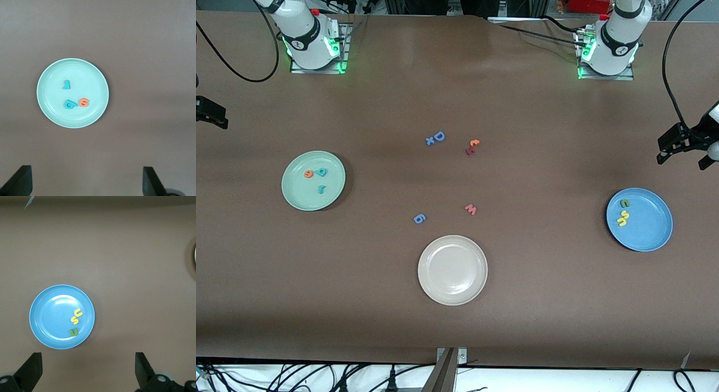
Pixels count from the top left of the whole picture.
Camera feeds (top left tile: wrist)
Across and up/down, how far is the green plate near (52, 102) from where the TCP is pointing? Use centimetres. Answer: 12.6 cm left; 1.5 cm up.
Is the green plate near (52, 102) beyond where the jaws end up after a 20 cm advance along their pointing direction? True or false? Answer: True.
